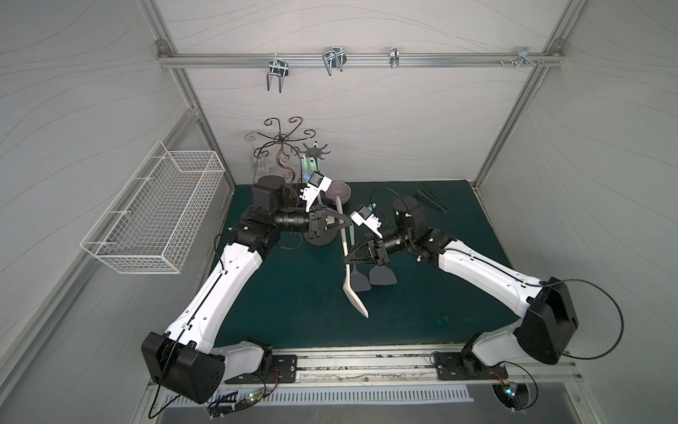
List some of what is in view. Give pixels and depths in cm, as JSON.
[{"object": "grey utensil rack stand", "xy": [314, 151], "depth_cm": 76.6}, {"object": "bronze swirl mug tree", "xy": [288, 159], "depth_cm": 101.7}, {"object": "black tongs", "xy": [438, 204], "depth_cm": 115.9}, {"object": "clear wine glass", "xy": [260, 164], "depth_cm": 100.2}]
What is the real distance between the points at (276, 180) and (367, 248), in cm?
26.4
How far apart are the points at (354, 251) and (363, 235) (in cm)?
7.2
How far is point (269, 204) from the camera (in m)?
0.527
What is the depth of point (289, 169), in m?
1.074
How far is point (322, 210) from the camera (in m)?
0.579
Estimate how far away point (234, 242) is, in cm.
49.6
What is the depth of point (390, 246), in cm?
63.2
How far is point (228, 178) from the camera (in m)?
1.201
